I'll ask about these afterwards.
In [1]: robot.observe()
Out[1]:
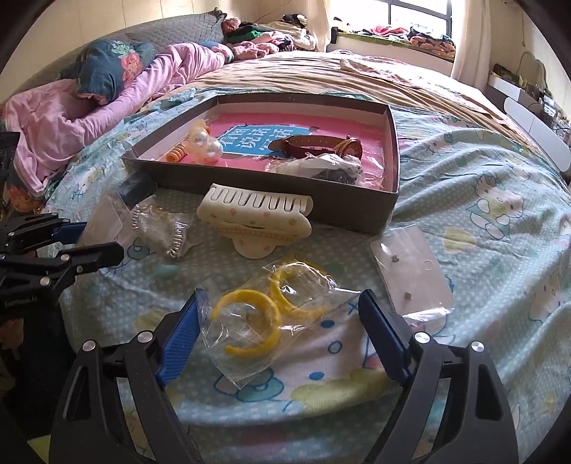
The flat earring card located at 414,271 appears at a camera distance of 0.122 m.
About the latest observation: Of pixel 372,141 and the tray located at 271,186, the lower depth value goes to the tray located at 271,186.
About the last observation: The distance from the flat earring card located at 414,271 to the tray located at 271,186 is 0.113 m.
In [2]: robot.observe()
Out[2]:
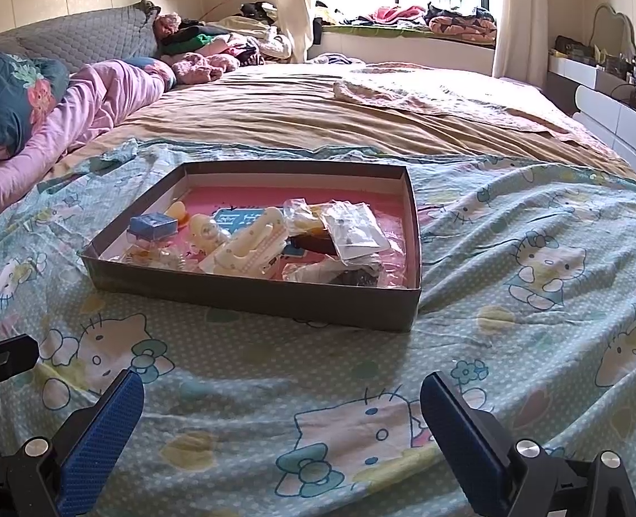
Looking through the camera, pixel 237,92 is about 1.079 m away.
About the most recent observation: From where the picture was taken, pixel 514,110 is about 0.786 m away.
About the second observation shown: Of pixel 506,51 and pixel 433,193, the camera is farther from pixel 506,51.
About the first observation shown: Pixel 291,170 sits 0.164 m from the camera.
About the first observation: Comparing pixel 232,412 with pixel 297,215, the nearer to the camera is pixel 232,412.
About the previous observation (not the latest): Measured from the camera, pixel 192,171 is 0.170 m away.
